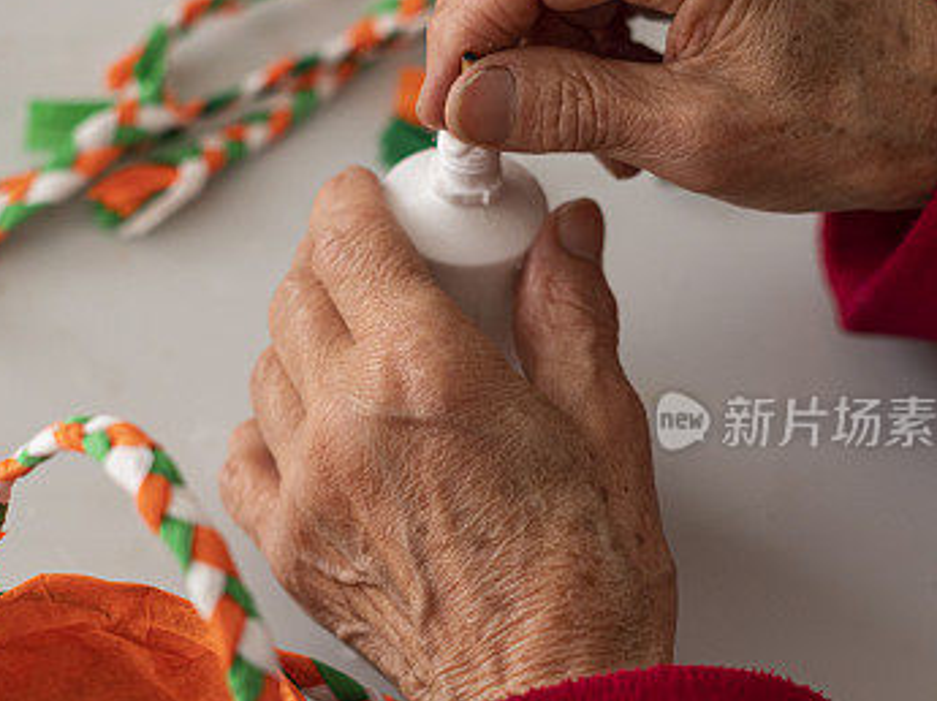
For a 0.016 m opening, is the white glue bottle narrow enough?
No.
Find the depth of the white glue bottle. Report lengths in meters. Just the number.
0.754
